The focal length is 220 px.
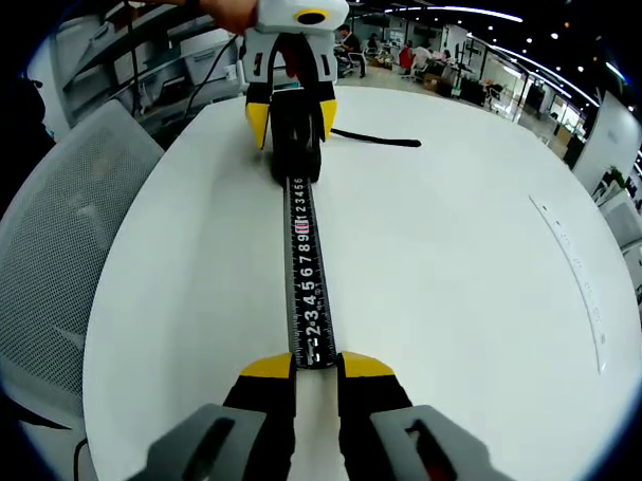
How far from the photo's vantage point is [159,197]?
22.5 centimetres

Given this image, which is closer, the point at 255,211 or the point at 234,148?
the point at 255,211

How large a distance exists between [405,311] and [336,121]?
30.7 cm

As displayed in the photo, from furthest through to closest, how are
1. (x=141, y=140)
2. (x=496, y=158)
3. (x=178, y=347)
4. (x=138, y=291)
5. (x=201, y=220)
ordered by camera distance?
(x=496, y=158) > (x=141, y=140) > (x=201, y=220) > (x=138, y=291) > (x=178, y=347)

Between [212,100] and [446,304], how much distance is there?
114.6 cm

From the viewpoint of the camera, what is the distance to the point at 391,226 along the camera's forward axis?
0.189 metres

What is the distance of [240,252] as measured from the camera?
17.4 centimetres

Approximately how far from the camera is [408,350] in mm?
126

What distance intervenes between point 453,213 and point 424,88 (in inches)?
189.40

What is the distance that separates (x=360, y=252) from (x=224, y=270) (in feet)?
0.353

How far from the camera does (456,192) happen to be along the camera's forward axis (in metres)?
0.222

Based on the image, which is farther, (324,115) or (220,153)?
(220,153)

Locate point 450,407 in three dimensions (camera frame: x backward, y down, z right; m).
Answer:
(-0.098, 0.109, 0.086)

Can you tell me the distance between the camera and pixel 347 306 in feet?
0.482

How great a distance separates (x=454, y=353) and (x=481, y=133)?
476 millimetres

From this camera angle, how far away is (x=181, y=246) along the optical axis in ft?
0.583

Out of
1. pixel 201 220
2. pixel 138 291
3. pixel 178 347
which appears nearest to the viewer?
pixel 178 347

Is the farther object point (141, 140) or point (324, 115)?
point (141, 140)

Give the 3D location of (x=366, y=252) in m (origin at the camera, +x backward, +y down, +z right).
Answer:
(-0.173, 0.009, 0.036)

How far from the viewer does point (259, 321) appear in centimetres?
14.0

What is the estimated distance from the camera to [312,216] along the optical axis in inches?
7.17

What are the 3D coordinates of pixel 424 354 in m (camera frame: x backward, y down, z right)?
(-0.124, 0.075, 0.069)

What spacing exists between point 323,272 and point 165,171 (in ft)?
0.930
